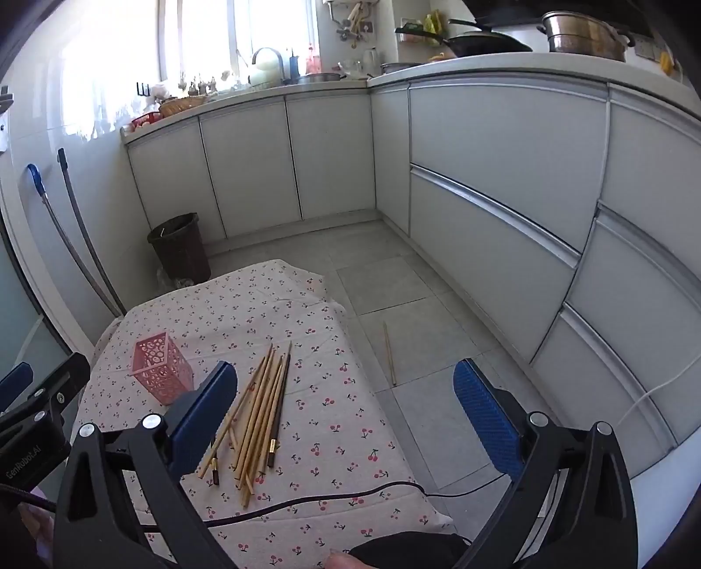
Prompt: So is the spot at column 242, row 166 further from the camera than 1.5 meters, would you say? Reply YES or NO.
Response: NO

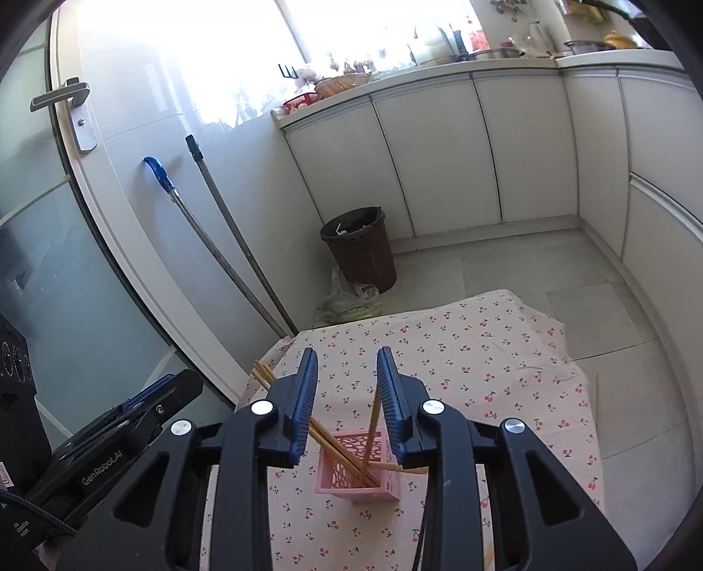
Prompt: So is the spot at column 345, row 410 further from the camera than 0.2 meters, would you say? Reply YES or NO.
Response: YES

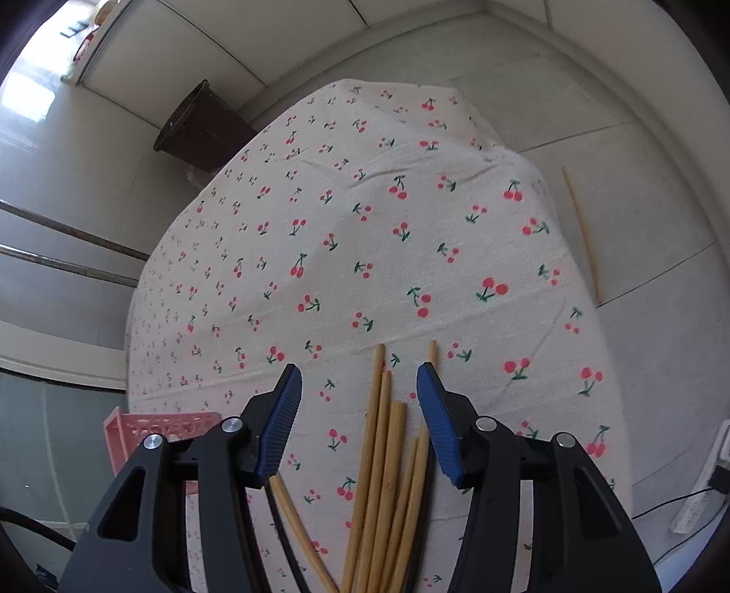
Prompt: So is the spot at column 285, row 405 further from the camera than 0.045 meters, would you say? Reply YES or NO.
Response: YES

